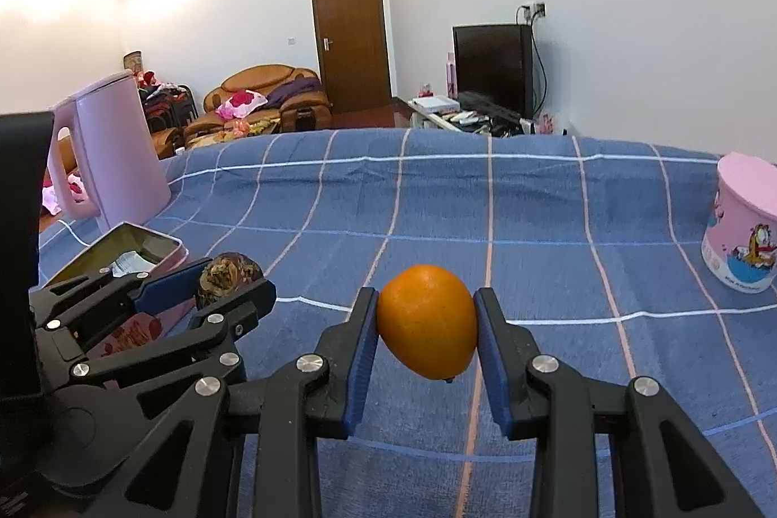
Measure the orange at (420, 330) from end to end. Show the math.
True span ≈ 3.1 cm
Edges: (394, 355), (467, 289)
Span in the image = √((467 - 394)² + (355 - 289)²) = 98 px
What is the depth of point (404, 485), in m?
0.12
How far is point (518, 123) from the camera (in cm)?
147.0
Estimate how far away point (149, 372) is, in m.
0.08
